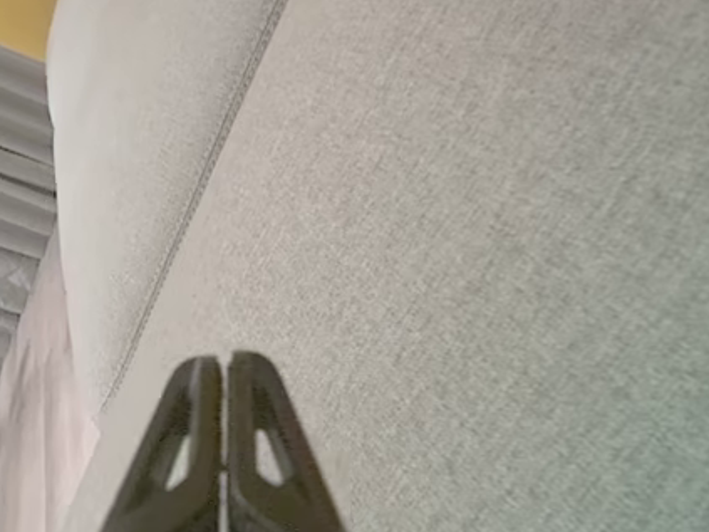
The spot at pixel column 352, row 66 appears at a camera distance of 0.294 meters.
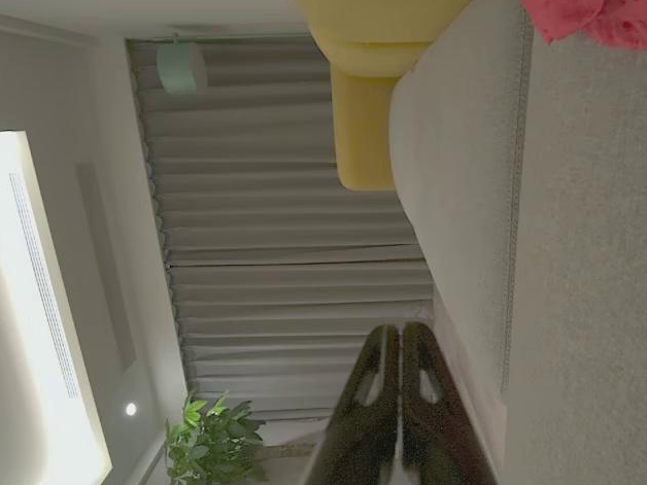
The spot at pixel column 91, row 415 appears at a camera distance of 3.385 meters.
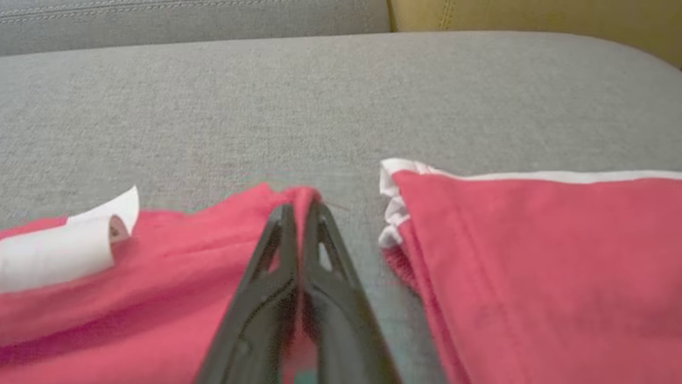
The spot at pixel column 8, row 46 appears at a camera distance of 0.372 meters.
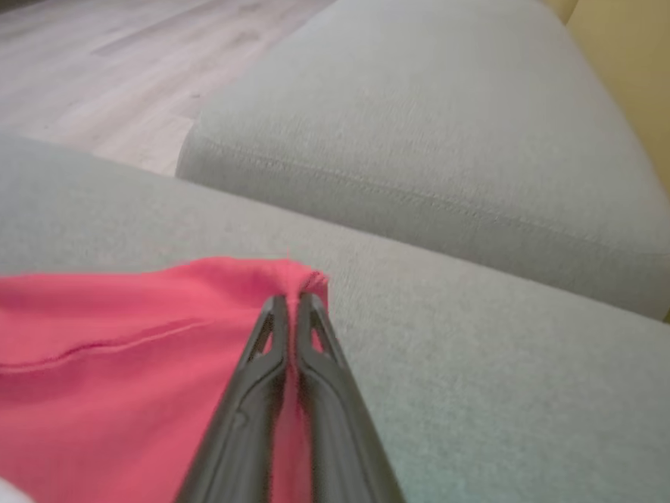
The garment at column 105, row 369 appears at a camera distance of 0.134 meters.
